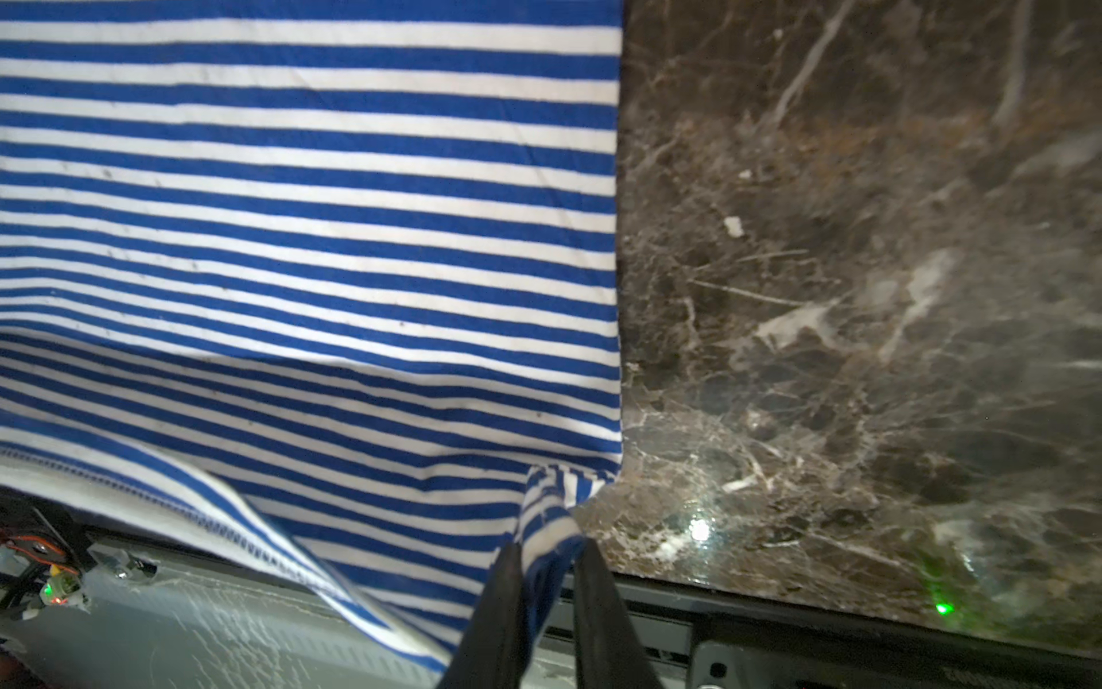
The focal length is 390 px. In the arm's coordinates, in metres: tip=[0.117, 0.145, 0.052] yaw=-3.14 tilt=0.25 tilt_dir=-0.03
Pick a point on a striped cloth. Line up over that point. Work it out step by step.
Striped cloth: pixel (311, 352)
Going straight down, the gripper lands at: (581, 447)
Gap right in the image ≈ -0.102 m
Gap up in the image ≈ 0.020 m
Image right, in the arm's axes = (cos(yaw), sin(yaw)) = (cos(-3.14), sin(-3.14)) = (-1.000, -0.002)
Image up, in the arm's axes = (-sin(yaw), cos(yaw)) = (0.002, -1.000)
Move = gap right * image right + gap up * image up = -0.102 * (-1.000, -0.002) + 0.020 * (0.002, -1.000) = (0.102, -0.020) m
New position = tip + move = (0.117, 0.145) + (0.102, -0.020) = (0.219, 0.125) m
Distance to move = sqrt(0.102^2 + (-0.020)^2) = 0.104 m
Lined up before moving (within 0.02 m)? 0.104 >= 0.02, so no
